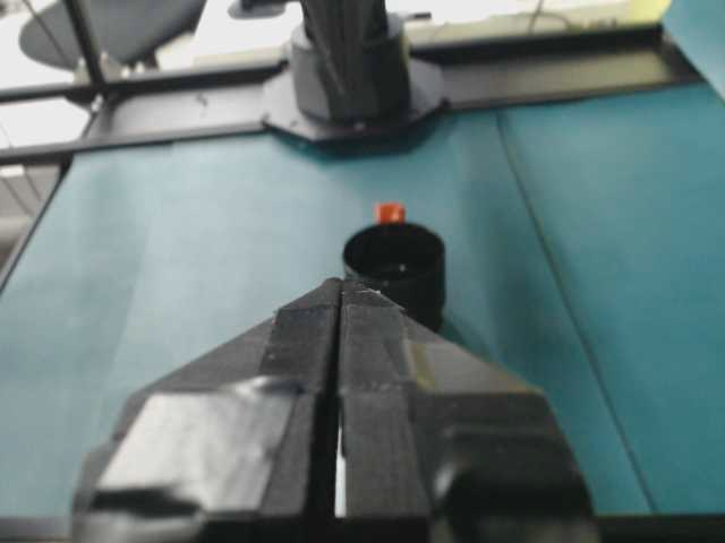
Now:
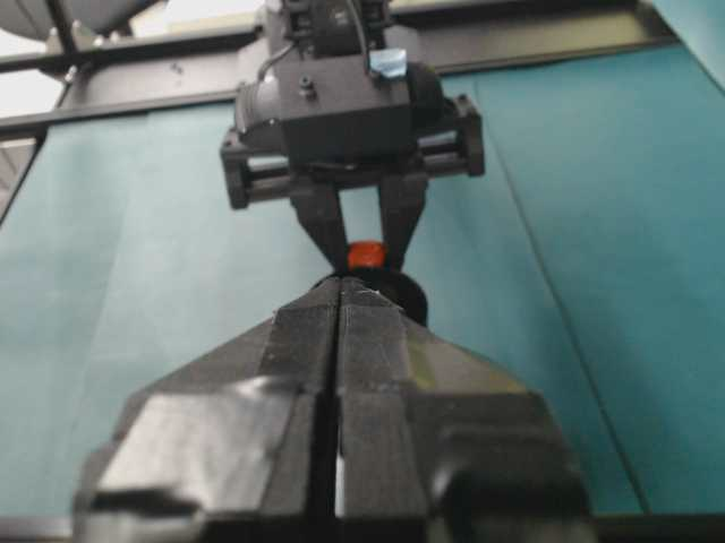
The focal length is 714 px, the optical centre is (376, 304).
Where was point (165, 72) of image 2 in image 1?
[190, 104]
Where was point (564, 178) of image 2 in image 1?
[587, 213]
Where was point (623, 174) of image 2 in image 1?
[647, 211]
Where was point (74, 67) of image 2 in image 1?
[100, 97]
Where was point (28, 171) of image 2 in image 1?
[52, 198]
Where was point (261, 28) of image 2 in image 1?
[286, 63]
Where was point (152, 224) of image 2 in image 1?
[173, 252]
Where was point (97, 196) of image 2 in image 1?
[120, 223]
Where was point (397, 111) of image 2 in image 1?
moved
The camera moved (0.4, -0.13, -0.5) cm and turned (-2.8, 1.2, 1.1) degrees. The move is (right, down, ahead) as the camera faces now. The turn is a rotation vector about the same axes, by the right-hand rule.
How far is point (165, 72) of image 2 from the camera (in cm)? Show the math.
Match in image 1: (190, 104)
Lens distortion: small
Without the rotation = (190, 104) rotated by (2.8, -1.2, -1.1) degrees = (167, 68)
Disparity in y = 68 − 72 = -4 px, too small to triangulate
Depth by eye ≈ 87.7 cm
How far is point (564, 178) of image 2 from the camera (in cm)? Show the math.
Match in image 1: (587, 213)
Lens distortion: small
Without the rotation = (587, 213) rotated by (2.8, -1.2, -1.1) degrees = (570, 174)
Disparity in x = 570 − 564 = 6 px, too small to triangulate
Depth by eye ≈ 62.5 cm
